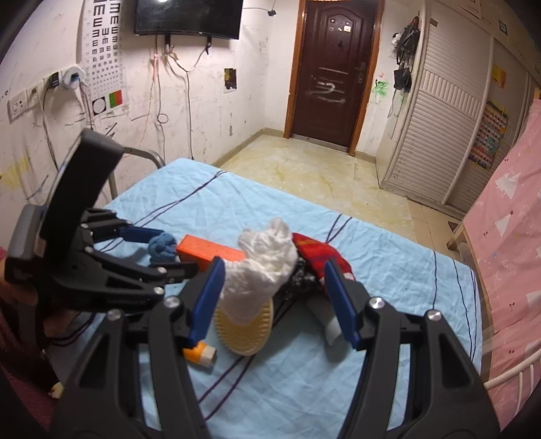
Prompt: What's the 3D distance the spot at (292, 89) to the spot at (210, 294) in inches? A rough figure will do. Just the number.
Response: 98

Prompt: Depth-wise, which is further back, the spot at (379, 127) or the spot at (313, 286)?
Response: spot at (379, 127)

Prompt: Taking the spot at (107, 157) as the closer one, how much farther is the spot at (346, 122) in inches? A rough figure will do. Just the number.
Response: 82

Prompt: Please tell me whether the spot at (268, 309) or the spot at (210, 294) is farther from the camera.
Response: spot at (268, 309)

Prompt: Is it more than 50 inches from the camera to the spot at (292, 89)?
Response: yes

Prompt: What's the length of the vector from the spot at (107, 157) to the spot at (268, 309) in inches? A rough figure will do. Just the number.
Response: 6

